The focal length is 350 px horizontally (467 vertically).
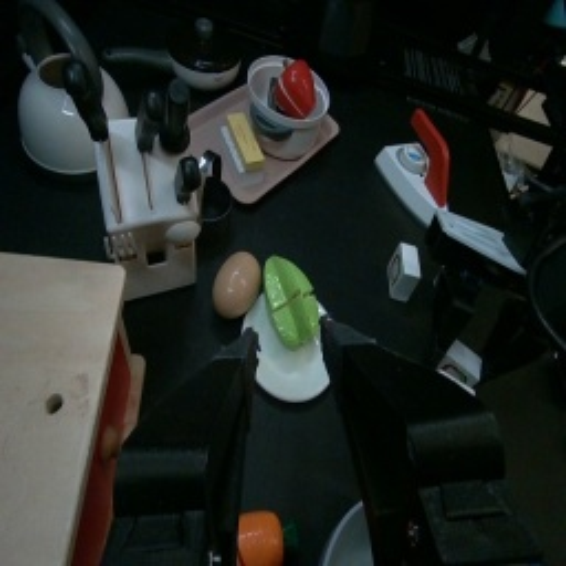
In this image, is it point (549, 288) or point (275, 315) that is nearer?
point (549, 288)

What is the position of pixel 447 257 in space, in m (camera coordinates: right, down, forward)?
(0.122, -0.016, 0.257)

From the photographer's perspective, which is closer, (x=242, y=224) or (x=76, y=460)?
(x=76, y=460)

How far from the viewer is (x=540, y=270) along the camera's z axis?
0.671 ft

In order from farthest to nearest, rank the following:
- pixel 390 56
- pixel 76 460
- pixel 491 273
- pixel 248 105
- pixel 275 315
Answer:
pixel 390 56 > pixel 248 105 > pixel 275 315 > pixel 491 273 > pixel 76 460

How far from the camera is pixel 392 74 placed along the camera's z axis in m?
0.644

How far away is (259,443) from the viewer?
0.308 meters

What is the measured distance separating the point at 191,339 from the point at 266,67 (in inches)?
12.51

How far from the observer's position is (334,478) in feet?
1.005

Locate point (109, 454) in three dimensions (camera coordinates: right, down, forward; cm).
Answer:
(-12.2, 8.8, 23.9)

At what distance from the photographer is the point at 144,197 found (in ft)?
0.940

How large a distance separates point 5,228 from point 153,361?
0.204 m

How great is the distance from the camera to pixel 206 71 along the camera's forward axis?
49.4cm

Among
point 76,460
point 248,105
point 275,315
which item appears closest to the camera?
point 76,460

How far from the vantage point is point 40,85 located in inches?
14.43

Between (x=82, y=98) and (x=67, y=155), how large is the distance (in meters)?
0.179

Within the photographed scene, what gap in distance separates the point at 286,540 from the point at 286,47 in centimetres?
58.7

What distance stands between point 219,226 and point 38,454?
247 mm

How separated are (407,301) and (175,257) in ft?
0.884

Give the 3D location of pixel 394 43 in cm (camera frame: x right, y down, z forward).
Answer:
(22.7, -37.4, 70.6)

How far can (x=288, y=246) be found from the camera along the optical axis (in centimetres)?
42.2

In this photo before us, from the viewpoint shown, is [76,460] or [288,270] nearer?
[76,460]

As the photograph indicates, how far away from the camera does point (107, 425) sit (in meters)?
0.246
